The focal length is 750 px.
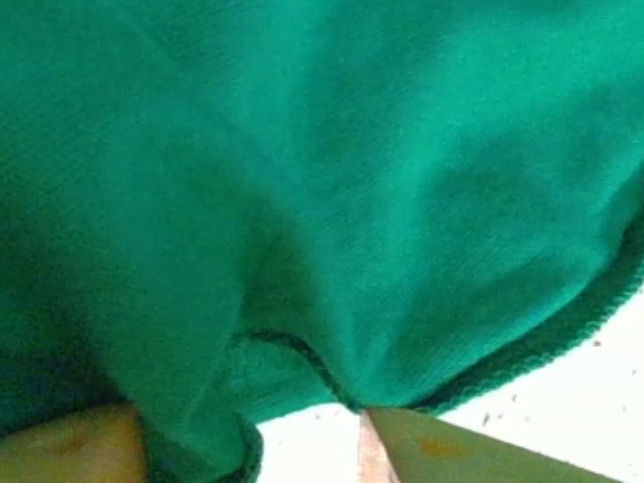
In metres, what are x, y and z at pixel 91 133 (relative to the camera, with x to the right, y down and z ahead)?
(-0.024, -0.011, 0.074)

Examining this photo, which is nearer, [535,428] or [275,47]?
[275,47]

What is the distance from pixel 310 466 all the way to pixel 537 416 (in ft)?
0.196

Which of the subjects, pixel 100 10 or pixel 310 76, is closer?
pixel 100 10

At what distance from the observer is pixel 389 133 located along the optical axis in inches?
4.17

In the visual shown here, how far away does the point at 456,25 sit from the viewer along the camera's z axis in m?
0.111

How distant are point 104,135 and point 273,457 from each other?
0.057 meters

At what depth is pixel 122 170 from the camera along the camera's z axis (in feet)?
0.251

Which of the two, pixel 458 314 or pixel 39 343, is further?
pixel 458 314

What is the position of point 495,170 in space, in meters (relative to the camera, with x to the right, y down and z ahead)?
(0.027, -0.012, 0.123)

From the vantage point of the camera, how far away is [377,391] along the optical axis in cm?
10.9

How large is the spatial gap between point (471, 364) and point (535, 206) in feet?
0.096

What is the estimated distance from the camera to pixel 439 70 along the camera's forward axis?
0.359ft

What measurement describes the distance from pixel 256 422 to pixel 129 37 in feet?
0.180

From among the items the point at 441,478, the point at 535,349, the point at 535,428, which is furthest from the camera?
the point at 535,428

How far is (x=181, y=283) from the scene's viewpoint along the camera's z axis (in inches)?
3.31

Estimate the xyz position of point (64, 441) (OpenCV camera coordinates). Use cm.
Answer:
(-2.7, 2.1, 7.8)

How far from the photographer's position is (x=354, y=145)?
0.340 ft

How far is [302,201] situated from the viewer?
0.316 ft

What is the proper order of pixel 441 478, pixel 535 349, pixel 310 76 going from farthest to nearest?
pixel 535 349
pixel 310 76
pixel 441 478

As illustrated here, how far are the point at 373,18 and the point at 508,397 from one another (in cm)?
7.9

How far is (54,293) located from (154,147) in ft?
0.061

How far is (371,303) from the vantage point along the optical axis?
107mm
